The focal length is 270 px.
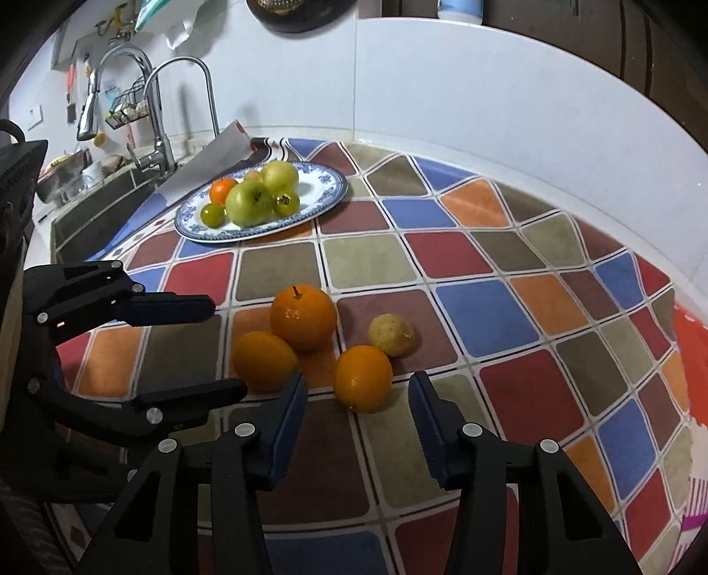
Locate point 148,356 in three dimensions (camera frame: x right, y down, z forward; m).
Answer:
(-0.157, 0.039, 0.157)

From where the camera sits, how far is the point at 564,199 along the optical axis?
25.5cm

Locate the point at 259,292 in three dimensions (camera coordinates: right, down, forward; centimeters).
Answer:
(-7.7, -0.9, 20.3)

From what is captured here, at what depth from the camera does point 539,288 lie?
0.215 metres

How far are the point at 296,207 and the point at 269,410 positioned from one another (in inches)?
9.15

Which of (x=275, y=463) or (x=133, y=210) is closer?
(x=275, y=463)

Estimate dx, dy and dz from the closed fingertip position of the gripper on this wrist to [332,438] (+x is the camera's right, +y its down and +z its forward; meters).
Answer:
(-0.015, 0.035, 0.003)

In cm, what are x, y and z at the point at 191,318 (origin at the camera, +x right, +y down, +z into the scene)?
(-9.6, 0.8, 13.6)

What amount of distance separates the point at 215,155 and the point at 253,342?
0.407m

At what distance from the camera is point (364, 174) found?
1.175 feet

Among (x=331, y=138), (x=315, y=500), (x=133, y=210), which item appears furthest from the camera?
(x=133, y=210)

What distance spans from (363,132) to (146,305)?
371 millimetres

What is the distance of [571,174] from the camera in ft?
0.768

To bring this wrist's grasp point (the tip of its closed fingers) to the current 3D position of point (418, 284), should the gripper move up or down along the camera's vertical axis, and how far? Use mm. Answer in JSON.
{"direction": "up", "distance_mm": 52}

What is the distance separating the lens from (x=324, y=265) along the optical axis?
0.225 meters

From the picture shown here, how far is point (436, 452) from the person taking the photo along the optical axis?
7.5 centimetres

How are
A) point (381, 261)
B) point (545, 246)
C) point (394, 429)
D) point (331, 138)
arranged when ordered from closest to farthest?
point (394, 429)
point (381, 261)
point (545, 246)
point (331, 138)

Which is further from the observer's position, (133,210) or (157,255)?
(133,210)

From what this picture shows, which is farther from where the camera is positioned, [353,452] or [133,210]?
[133,210]

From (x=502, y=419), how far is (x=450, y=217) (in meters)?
0.228

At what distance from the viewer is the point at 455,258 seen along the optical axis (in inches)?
9.34

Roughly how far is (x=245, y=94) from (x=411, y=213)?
16.56 inches

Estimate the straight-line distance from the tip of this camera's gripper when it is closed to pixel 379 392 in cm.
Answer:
1.2

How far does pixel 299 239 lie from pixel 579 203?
34.8 centimetres

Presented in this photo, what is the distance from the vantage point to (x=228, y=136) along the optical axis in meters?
0.372

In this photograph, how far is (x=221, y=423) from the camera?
132 millimetres

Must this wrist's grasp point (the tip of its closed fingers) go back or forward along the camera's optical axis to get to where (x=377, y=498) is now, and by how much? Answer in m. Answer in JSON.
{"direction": "back", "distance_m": 0.019}
